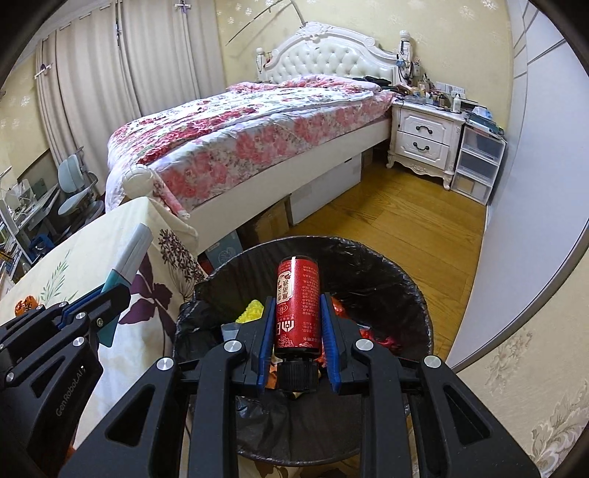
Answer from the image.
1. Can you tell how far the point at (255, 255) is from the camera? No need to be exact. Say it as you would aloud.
twelve inches
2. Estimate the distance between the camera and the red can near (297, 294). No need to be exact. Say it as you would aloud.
four inches
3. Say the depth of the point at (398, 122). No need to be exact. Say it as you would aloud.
fifty-two inches
